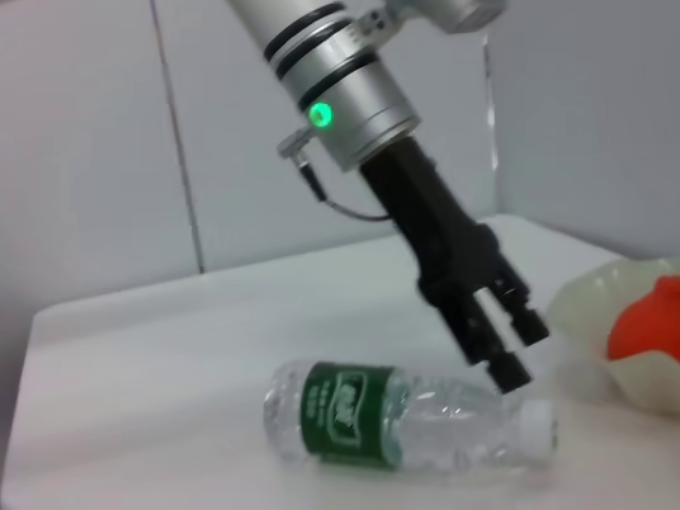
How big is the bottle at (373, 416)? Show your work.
True span ≈ 17.9 cm
Edge pixels: (263, 407), (556, 432)
Apparent span = √((556 - 263)² + (432 - 407)²) = 294 px
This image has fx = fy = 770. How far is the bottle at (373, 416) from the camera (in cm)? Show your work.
Depth = focal length · true span / apparent span = 770 · 17.9 / 294 = 46.9 cm
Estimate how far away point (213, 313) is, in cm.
78.6
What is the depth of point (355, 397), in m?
0.46
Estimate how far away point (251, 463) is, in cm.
50.5
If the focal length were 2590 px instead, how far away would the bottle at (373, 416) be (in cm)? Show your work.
Depth = focal length · true span / apparent span = 2590 · 17.9 / 294 = 157.7 cm
